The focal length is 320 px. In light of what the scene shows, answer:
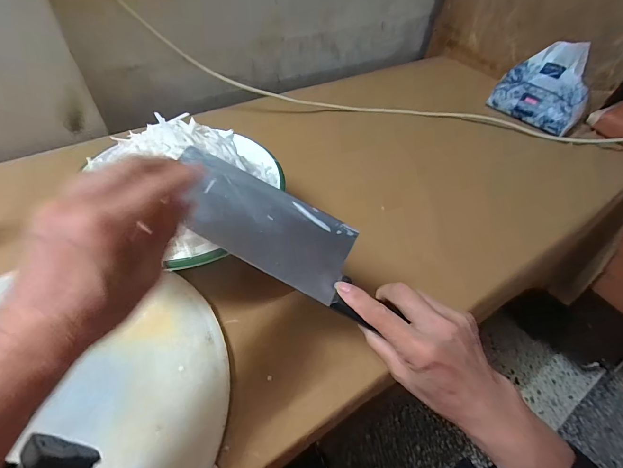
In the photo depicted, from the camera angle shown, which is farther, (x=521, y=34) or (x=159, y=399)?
(x=521, y=34)

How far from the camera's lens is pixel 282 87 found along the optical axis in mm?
852

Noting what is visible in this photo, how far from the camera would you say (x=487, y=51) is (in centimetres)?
89.0

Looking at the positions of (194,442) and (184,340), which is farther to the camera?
(184,340)

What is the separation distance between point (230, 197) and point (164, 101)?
0.543 m

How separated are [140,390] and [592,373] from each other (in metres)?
1.389

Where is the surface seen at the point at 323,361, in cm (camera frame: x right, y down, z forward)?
(1.2, 13.7, 34.0)

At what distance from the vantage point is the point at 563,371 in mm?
1072

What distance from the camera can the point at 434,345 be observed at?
0.727 feet

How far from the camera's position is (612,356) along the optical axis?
943mm

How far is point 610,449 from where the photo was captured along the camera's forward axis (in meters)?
0.926

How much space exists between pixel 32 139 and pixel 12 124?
3.3cm

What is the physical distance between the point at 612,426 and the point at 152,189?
4.692 feet

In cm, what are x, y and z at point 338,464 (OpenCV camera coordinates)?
(7.4, 64.9, 87.9)

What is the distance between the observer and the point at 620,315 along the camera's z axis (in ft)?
2.603

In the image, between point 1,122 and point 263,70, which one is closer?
point 1,122

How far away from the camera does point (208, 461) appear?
0.275m

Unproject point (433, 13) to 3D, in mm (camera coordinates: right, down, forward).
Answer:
(359, -646, 988)

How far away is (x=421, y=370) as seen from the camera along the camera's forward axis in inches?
8.94

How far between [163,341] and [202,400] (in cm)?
7.7

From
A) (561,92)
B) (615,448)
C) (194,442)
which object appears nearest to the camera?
(194,442)

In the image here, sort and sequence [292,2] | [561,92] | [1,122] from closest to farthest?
[1,122] → [561,92] → [292,2]

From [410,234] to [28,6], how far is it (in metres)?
0.637
